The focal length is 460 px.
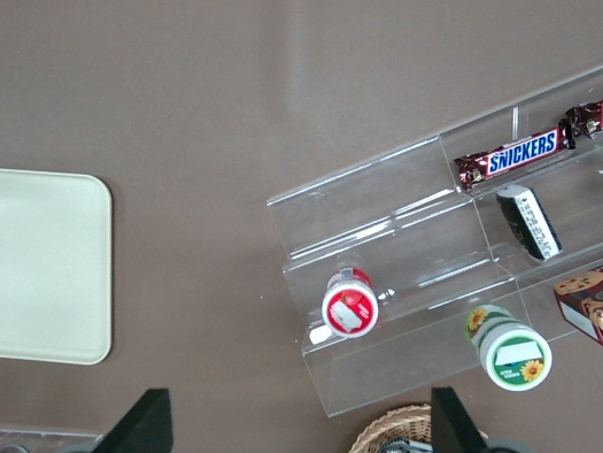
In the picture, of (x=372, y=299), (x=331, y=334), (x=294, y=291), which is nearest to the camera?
(x=372, y=299)

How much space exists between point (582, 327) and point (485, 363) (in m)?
0.100

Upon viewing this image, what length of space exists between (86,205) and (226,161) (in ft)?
0.633

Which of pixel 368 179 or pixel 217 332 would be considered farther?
pixel 217 332

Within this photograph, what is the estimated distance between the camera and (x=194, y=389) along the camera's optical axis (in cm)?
63.1

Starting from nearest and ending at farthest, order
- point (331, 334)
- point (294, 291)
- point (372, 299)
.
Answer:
point (372, 299) < point (331, 334) < point (294, 291)

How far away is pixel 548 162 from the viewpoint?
0.505 m

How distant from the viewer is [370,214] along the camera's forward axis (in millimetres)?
572

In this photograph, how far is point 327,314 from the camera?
1.333ft

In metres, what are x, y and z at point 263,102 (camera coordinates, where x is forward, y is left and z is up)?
(0.573, 0.046, 0.153)

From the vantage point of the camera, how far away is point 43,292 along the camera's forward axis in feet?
2.103

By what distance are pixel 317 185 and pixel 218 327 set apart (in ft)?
0.757

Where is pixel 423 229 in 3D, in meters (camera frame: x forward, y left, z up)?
(0.566, -0.153, -0.004)

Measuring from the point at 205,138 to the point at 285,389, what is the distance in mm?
347

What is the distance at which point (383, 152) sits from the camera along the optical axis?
56.1 cm

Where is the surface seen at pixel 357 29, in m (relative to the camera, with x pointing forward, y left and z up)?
(0.548, -0.068, 0.236)

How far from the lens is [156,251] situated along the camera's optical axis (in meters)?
0.613

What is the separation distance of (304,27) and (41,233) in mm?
433

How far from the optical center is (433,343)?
1.714 feet

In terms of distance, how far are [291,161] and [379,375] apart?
279 mm

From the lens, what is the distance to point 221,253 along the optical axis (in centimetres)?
60.2
